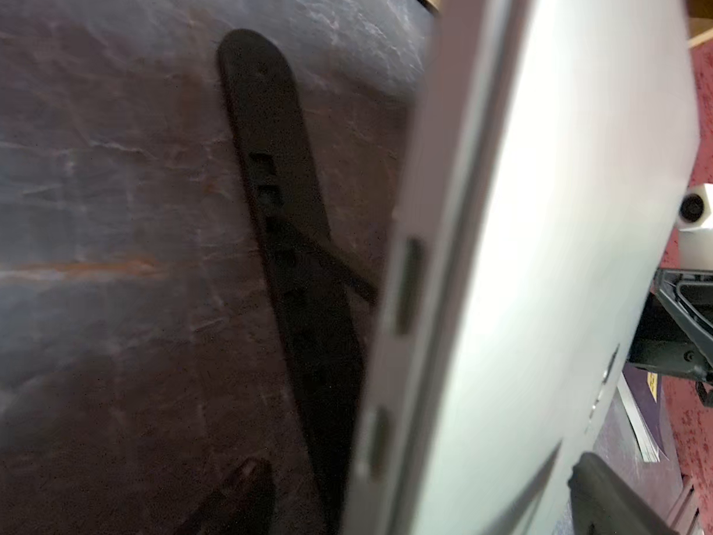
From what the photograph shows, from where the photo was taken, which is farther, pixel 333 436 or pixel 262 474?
pixel 333 436

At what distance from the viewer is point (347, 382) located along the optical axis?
0.501 feet

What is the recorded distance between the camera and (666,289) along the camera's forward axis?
21.3cm

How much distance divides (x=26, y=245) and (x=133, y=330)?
0.029 m

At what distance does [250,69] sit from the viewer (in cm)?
14.8

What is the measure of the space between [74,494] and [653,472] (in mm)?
556

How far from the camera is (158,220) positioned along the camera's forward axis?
125mm

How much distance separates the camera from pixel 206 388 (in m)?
0.125

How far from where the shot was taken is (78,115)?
11.8 centimetres

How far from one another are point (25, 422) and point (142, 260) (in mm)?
41

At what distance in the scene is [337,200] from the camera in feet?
0.568

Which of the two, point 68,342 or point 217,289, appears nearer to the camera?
point 68,342

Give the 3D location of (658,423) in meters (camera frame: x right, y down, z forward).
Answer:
(0.363, 0.176, 0.424)

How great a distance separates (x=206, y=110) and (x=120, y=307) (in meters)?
0.066

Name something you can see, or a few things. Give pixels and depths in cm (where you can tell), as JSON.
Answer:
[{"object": "laptop lid", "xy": [561, 208]}, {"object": "black folding stand", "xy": [276, 159], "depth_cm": 14.8}]

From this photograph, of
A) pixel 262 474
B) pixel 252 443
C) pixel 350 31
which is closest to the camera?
pixel 262 474

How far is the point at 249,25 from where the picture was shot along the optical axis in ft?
0.527

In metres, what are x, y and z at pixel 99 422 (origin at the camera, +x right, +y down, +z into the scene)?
(-0.060, 0.035, 0.108)
